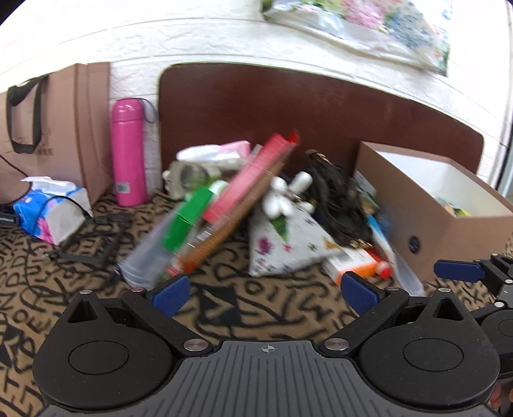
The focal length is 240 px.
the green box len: 8.5 cm.
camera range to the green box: 23.6 cm.
